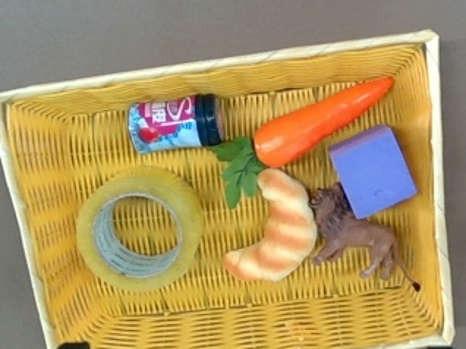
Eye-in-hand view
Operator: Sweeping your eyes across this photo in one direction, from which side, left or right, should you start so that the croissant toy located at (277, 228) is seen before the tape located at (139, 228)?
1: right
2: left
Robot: 1
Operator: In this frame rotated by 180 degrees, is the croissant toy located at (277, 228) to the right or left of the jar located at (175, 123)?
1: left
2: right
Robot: 1
